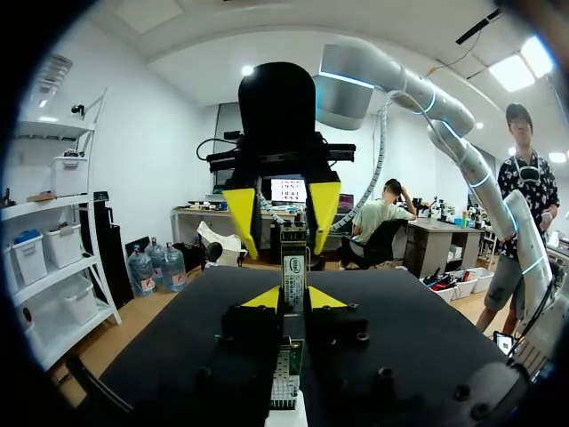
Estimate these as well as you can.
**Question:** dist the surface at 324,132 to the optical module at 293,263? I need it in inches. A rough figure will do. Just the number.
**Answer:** 122

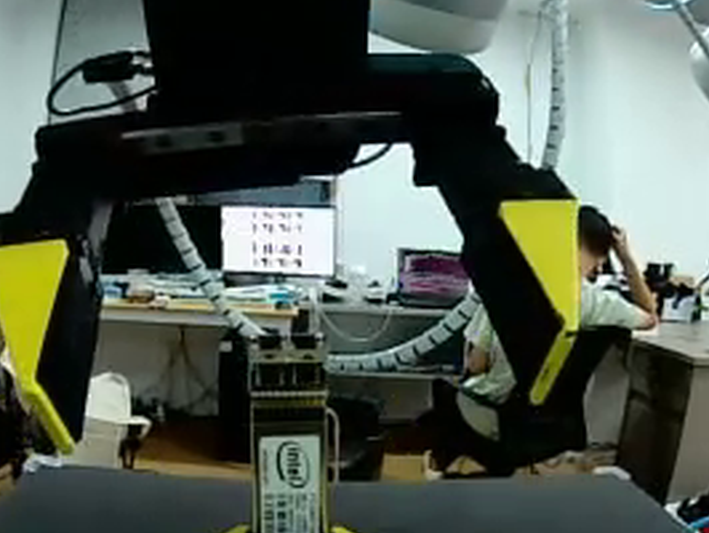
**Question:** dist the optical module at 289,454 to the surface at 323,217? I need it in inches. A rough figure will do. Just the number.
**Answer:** 108

